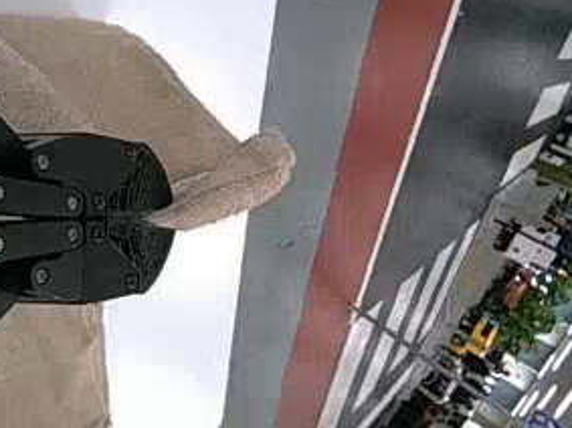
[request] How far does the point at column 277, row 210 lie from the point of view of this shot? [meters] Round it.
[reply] 2.26 m.
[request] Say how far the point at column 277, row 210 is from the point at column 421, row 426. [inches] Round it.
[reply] 319 in.
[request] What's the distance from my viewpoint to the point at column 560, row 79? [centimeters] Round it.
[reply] 609 cm.
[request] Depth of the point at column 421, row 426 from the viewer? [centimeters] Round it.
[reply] 854 cm.
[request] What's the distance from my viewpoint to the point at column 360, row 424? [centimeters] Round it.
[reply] 646 cm.
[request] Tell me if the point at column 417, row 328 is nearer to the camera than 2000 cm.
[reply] Yes.
